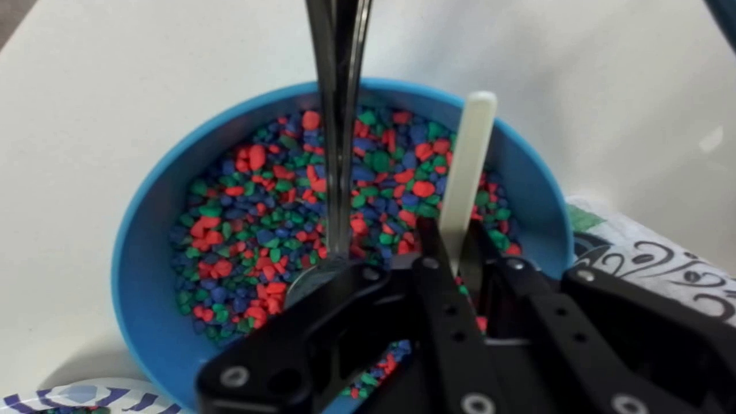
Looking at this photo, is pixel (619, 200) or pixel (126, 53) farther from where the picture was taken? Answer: My answer is pixel (619, 200).
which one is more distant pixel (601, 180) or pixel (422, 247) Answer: It would be pixel (601, 180).
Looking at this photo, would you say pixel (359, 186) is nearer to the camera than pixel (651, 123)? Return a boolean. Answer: true
